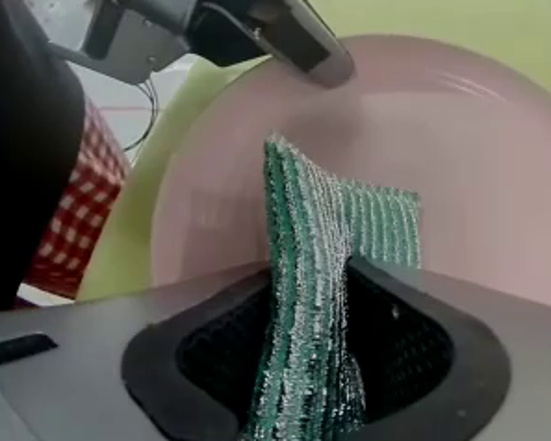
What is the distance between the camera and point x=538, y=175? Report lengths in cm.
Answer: That's 13.5 cm.
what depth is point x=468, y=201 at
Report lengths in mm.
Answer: About 144 mm.
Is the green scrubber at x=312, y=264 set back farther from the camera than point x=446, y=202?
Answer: no
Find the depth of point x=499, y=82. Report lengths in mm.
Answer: 146 mm.
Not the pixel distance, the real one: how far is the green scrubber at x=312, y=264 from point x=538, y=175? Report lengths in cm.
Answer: That's roughly 16.4 cm.
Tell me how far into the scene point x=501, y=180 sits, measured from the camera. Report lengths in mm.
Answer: Estimated at 142 mm.
